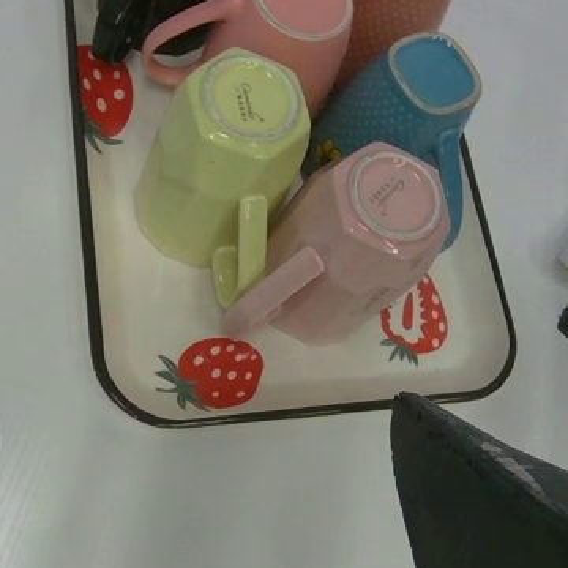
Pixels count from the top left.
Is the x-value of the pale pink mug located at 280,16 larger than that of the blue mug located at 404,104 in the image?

no

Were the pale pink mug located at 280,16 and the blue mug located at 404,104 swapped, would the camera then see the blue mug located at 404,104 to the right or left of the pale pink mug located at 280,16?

left

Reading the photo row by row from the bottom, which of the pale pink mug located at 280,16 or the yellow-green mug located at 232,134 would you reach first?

the yellow-green mug

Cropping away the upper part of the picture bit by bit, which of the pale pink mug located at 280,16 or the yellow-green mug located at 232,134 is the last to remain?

the yellow-green mug

